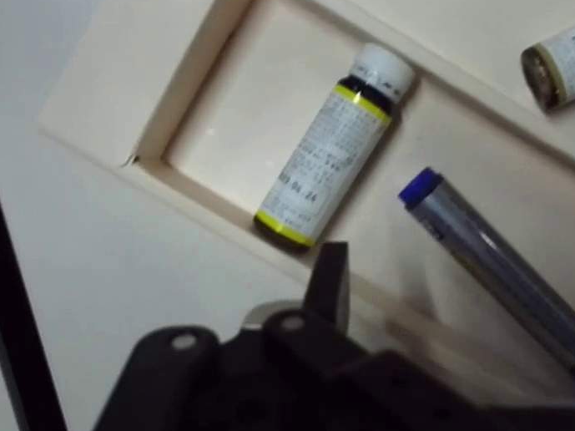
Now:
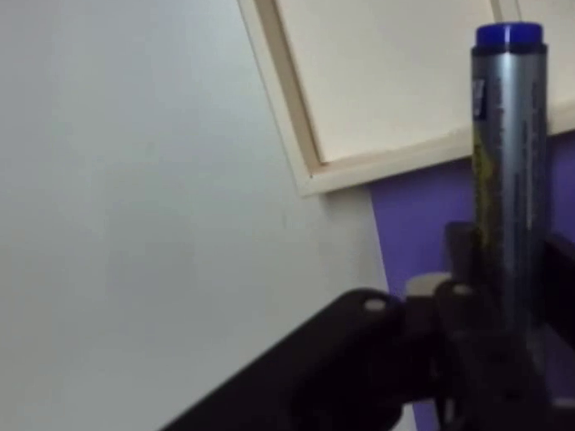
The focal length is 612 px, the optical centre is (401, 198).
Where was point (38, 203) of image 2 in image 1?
out of view
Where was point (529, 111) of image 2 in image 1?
moved
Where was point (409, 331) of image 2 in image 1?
on the gripper
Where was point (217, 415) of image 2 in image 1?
on the gripper
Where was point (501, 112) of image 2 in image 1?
moved
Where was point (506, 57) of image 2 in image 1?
moved
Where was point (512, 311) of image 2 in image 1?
on the gripper
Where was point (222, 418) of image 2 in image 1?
on the gripper
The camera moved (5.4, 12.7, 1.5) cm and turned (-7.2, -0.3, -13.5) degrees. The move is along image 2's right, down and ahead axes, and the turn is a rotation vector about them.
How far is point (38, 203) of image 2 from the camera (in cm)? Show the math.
Same point in image 1: out of view, so can't triangulate
Depth ≈ 25.6 cm
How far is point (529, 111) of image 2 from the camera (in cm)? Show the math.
Same point in image 1: it moved, so can't triangulate
Depth ≈ 14.5 cm
